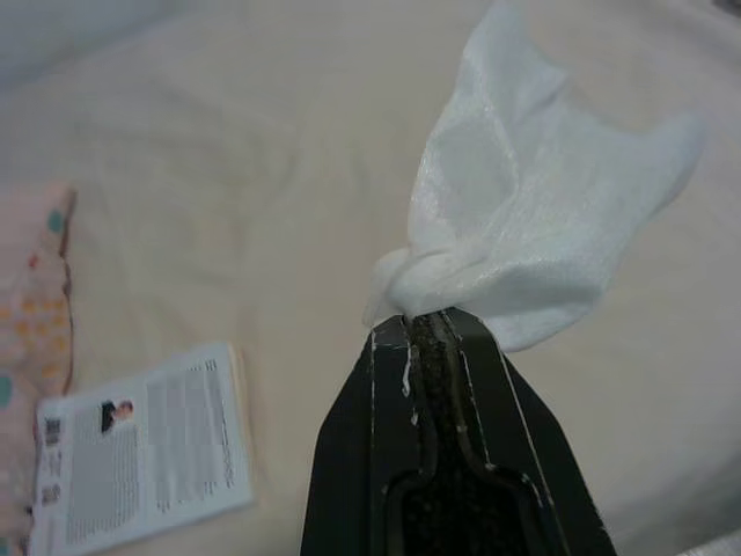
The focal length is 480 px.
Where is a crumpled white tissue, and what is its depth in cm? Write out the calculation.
Pixel: (543, 197)
Endpoints: (423, 156), (630, 240)
Apparent size = sqrt((630 - 423)**2 + (240 - 156)**2) = 223 px
True size ~ 5.4 cm
Depth = focal length * true size / apparent size = 480 * 5.4 / 223 = 11.6 cm
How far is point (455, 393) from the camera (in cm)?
6.8
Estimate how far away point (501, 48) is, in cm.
13.6
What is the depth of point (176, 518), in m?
0.374
